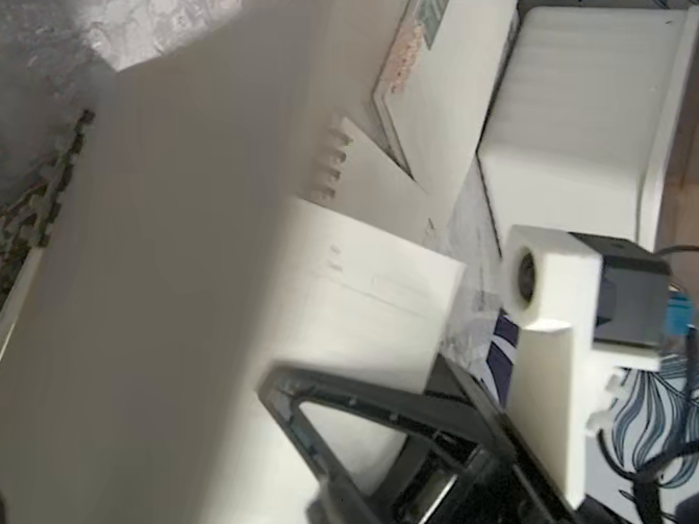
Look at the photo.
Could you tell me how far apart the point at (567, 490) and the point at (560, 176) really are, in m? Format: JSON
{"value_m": 0.377}
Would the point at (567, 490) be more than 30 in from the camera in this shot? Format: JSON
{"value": false}
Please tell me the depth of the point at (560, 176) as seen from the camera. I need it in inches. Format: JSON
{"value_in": 24.8}
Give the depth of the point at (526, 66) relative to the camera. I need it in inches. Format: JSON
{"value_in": 26.4}
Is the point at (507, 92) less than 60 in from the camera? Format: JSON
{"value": true}
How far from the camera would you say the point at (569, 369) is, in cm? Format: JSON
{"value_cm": 28.6}
